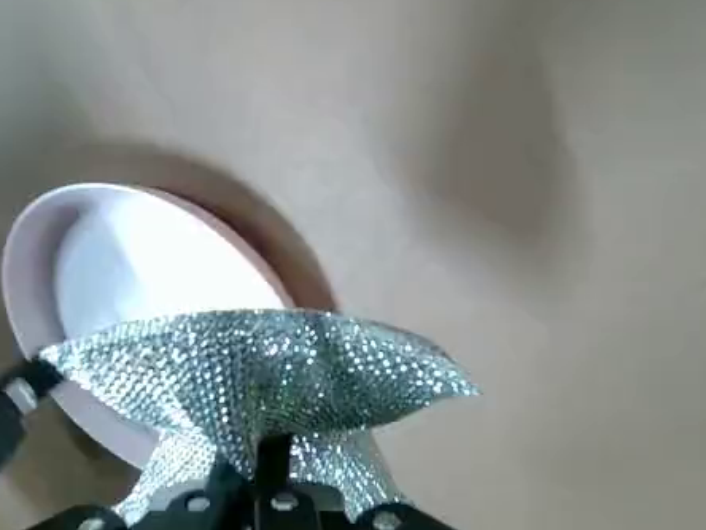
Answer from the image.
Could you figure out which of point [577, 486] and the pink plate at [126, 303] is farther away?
The pink plate at [126, 303]
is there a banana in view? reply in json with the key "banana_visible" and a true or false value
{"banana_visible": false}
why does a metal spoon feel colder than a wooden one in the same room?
metal conducts heat away from your hand faster than wood does.
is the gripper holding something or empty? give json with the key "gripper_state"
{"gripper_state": "holding something"}
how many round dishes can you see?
just one
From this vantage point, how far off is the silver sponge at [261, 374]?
Around 0.132 m
